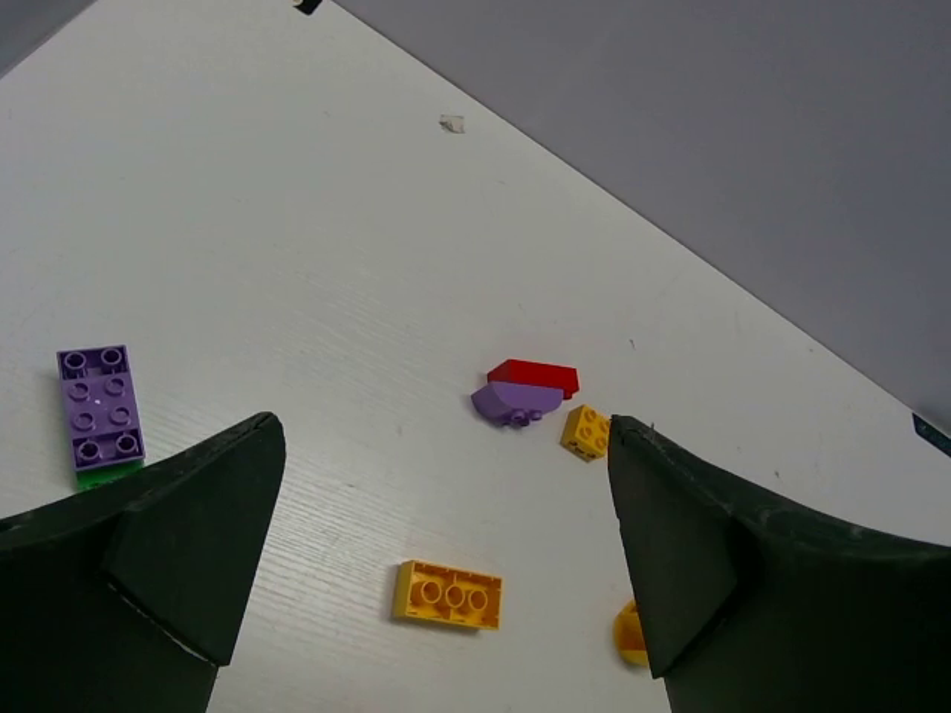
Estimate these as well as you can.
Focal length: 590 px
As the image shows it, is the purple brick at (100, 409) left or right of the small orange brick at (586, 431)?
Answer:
Left
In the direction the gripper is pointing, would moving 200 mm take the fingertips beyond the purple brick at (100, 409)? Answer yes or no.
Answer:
Yes
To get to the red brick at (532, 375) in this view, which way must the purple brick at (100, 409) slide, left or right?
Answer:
Right
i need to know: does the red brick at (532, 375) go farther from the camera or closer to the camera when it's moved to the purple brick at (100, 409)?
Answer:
Closer
